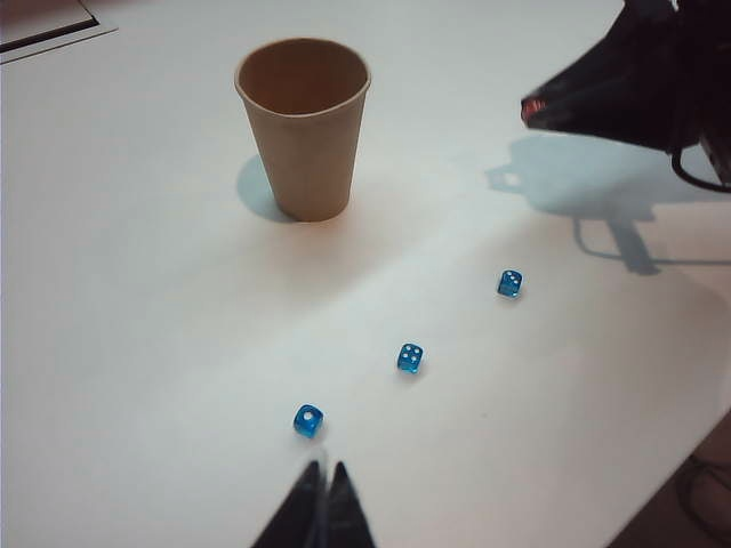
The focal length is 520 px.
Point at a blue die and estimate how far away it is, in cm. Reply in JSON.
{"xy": [308, 419], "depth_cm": 25.5}
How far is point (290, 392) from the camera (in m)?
0.274
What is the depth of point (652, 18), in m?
0.283
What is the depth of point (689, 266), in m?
0.339
